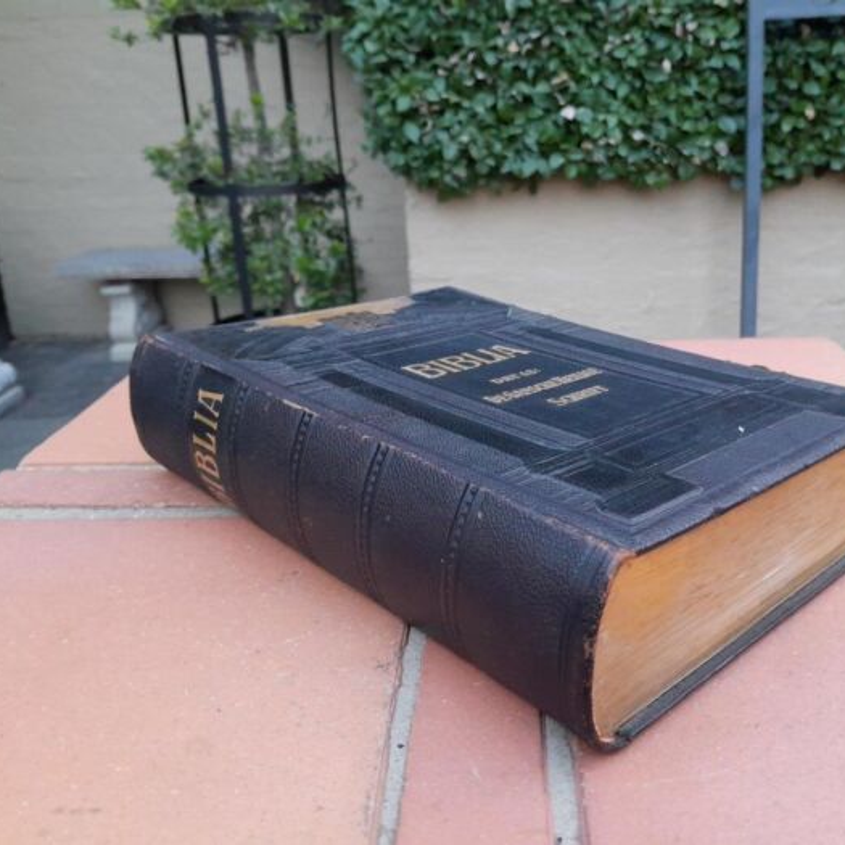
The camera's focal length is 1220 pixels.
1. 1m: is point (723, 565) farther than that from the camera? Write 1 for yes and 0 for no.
0
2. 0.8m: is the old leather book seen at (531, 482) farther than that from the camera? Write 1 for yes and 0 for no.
0
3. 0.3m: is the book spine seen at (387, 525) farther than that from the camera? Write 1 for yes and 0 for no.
1
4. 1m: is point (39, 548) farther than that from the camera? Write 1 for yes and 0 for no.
0
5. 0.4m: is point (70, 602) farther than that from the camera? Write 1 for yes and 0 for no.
1
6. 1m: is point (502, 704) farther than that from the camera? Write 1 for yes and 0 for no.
0
